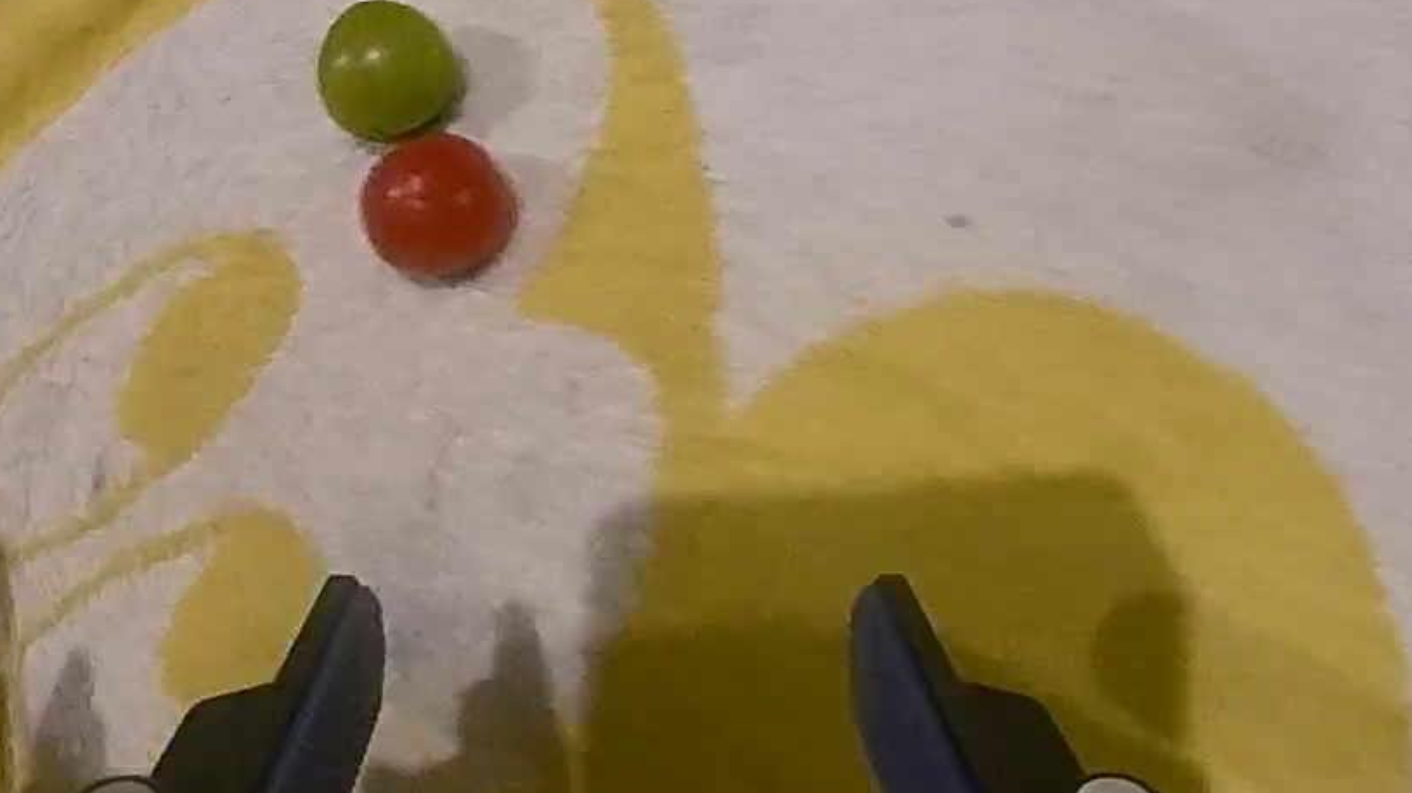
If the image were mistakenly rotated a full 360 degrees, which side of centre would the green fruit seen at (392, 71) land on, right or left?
left
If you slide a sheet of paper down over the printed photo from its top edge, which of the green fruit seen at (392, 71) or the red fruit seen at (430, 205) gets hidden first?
the green fruit
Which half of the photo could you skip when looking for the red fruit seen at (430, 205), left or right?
right
